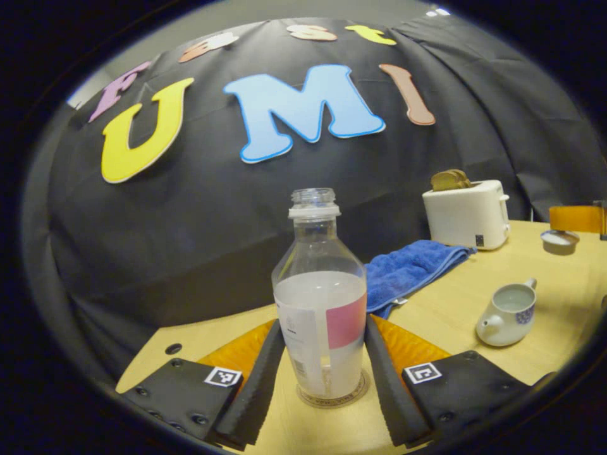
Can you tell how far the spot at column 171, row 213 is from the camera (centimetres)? 39.8
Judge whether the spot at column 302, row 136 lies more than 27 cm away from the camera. Yes
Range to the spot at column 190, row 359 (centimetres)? 28.5
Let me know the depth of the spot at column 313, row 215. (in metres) 0.108
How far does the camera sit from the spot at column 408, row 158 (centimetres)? 47.7
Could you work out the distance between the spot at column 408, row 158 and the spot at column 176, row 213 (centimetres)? 61.2
